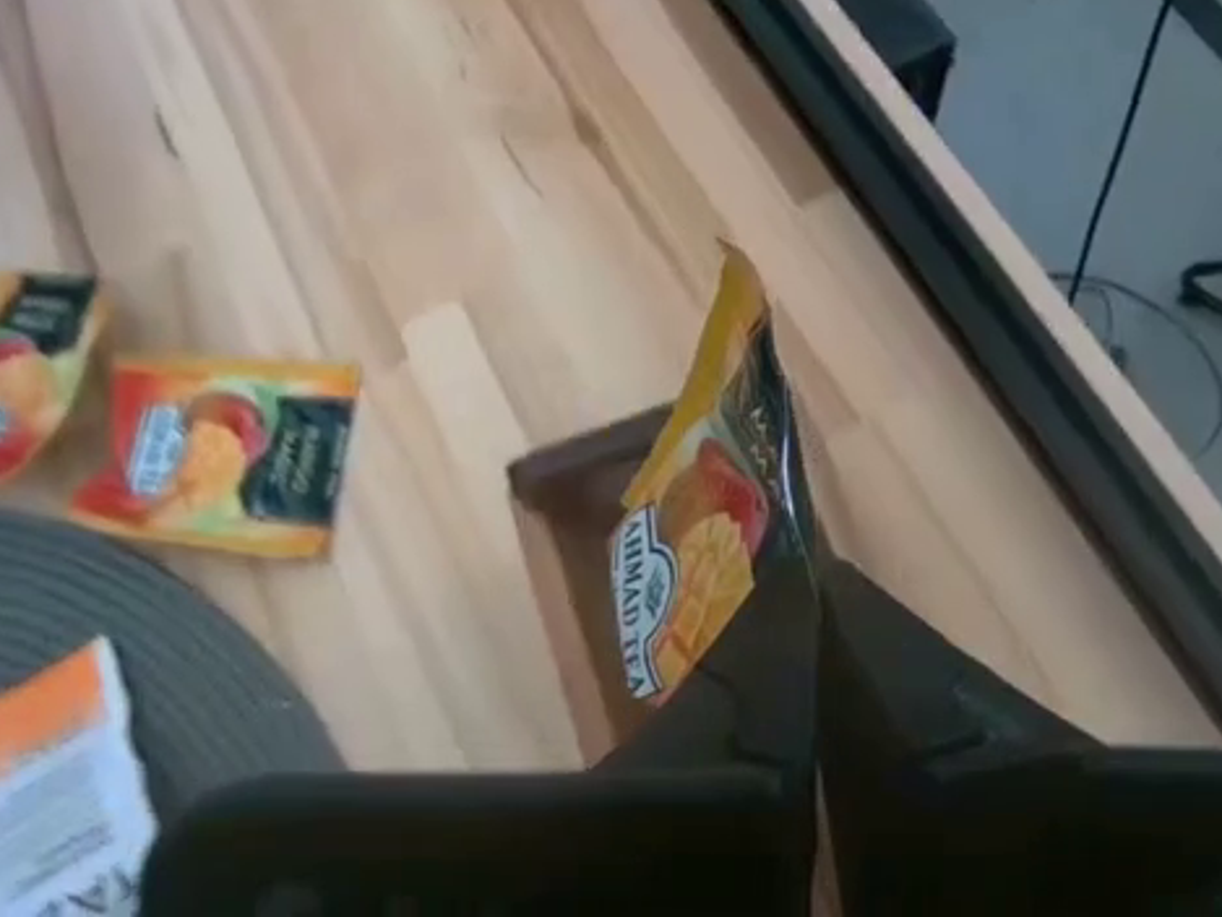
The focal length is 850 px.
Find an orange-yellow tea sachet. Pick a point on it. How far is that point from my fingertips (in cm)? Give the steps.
Where the fingertips would meet: at (809, 597), depth ≈ 10.9 cm
Orange-yellow tea sachet: at (233, 425), depth ≈ 26.5 cm
Ahead = object depth - fingertip depth = 26.5 - 10.9 = 15.6 cm
Right of the fingertips ≈ -16.7 cm
Down from the fingertips ≈ -2.7 cm
Distance = √(ahead² + right² + down²) = √(15.6² + (-16.7)² + (-2.7)²) = 23.0 cm
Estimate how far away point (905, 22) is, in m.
0.754
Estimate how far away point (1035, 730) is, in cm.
6.3
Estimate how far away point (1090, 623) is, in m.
0.239
